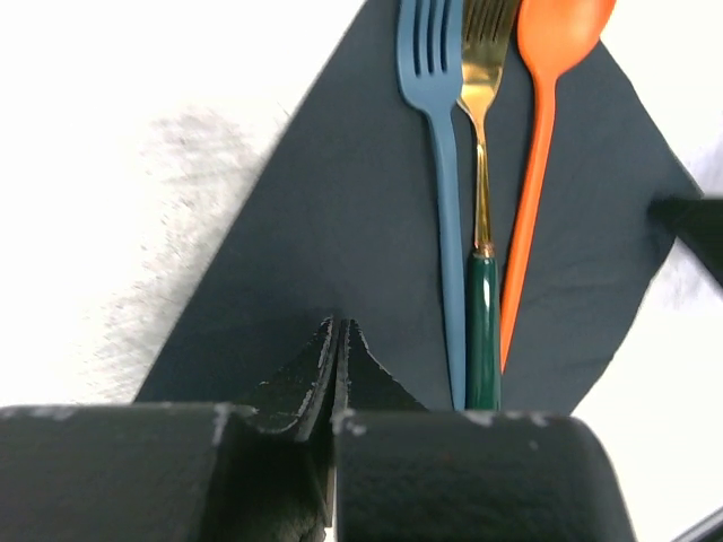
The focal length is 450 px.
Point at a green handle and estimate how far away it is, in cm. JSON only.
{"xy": [482, 328], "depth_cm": 18.0}
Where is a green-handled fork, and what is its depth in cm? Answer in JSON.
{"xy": [488, 17], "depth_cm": 14.8}
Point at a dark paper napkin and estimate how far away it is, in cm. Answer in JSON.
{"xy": [332, 234], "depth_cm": 15.1}
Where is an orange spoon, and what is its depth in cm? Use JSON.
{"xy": [558, 31], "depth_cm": 15.6}
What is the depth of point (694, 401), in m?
0.296
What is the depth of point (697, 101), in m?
0.215
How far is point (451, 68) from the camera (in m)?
0.146
